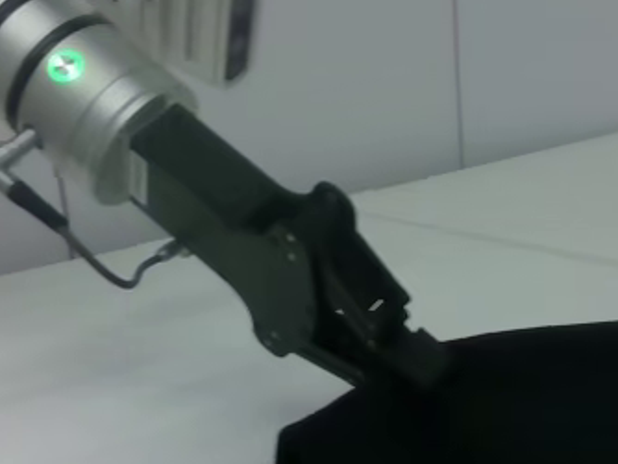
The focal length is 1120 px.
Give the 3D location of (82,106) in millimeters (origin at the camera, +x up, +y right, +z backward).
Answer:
(47, -85, -423)

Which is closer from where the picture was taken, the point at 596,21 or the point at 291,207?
the point at 291,207

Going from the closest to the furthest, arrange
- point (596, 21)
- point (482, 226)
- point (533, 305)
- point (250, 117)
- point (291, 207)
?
point (291, 207)
point (533, 305)
point (482, 226)
point (250, 117)
point (596, 21)

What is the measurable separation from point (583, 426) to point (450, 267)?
11.49 inches

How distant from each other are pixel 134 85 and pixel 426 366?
0.154m

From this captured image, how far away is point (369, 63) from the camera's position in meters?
1.026

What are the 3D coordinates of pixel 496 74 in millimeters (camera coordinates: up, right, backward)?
(153, 183, -1098)

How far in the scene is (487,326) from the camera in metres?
0.591

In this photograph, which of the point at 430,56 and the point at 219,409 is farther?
the point at 430,56

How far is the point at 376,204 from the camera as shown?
36.80 inches

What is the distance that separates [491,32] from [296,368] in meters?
0.617

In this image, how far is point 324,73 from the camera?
100.5cm

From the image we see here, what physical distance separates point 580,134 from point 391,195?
292mm

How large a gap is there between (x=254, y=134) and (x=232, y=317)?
0.352 metres

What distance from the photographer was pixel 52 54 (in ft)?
1.405

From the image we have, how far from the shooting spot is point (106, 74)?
16.80 inches

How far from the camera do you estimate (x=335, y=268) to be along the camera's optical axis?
40.5cm

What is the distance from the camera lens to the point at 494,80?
1.098m

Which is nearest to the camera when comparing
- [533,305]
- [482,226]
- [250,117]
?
[533,305]

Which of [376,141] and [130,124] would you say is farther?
[376,141]

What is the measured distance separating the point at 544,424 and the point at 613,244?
32.4 cm

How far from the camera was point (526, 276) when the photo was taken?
2.239 ft

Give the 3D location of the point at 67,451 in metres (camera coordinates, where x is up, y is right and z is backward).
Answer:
(-0.095, -0.104, -0.484)
